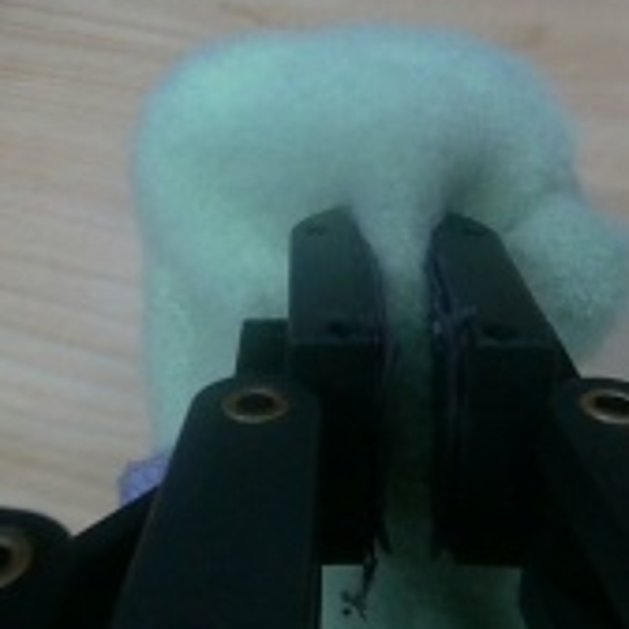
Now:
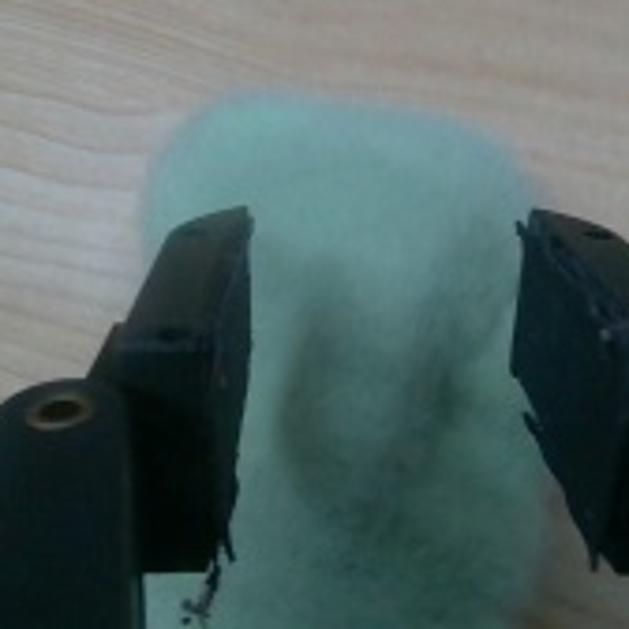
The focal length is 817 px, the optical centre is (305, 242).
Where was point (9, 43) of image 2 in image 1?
[69, 228]
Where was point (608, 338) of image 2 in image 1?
on the gripper
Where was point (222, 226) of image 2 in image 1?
on the gripper
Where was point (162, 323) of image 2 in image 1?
on the gripper
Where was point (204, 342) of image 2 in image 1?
on the gripper
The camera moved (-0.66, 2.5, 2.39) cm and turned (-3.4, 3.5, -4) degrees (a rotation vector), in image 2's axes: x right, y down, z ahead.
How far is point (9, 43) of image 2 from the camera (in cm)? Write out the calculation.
Same point in image 1: (69, 228)
Lens distortion: small
Without the rotation = (69, 228) rotated by (3.4, -3.5, 4) degrees = (16, 160)
Parallax in y = 160 − 43 = 117 px
Pixels from centre = 160 − 242 = -82 px
Depth = (focal length × move down − pixels from centre × move ahead) / parallax = (817 × 2.5 − (-82) × 2.39) / 117 = (2042.5 − (-195.98)) / 117 = 2238.48 / 117 = 19.1 cm
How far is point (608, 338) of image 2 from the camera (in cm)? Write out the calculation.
Same point in image 1: it moves with the camera, so can't triangulate
Depth by eye ≈ 7.0 cm
